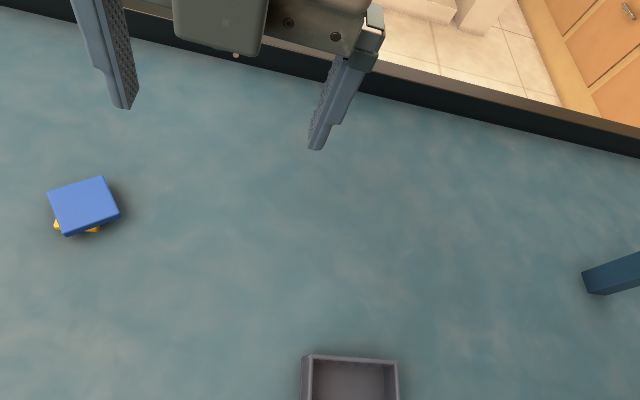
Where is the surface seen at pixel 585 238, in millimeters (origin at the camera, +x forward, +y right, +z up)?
(488, 364, -53)

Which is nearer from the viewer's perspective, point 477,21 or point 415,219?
point 415,219

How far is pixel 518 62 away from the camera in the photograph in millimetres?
2385

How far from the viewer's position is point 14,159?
0.336 meters

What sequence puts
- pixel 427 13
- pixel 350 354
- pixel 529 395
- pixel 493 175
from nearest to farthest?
pixel 350 354
pixel 529 395
pixel 493 175
pixel 427 13

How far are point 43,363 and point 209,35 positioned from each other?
0.930 feet

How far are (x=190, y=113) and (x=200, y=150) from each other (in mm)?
54

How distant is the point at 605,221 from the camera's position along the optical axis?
0.517 m

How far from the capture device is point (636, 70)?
1.831 meters

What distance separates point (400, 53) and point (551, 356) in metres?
1.989

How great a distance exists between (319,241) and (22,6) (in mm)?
443

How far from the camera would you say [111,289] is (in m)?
0.305

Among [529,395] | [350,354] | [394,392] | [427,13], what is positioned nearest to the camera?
[394,392]

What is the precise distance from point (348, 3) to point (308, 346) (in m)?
0.280

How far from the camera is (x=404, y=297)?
37.3cm

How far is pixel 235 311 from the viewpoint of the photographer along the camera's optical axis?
322 mm

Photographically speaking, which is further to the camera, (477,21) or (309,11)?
(477,21)

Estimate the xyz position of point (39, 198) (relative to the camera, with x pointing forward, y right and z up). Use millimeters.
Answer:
(325, -256, 1)

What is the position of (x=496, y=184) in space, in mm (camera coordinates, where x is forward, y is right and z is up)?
(494, 245, 21)

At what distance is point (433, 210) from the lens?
0.441m

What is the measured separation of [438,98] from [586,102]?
7.054 feet

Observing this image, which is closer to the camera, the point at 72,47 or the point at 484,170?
the point at 72,47

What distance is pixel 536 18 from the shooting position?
2.608m
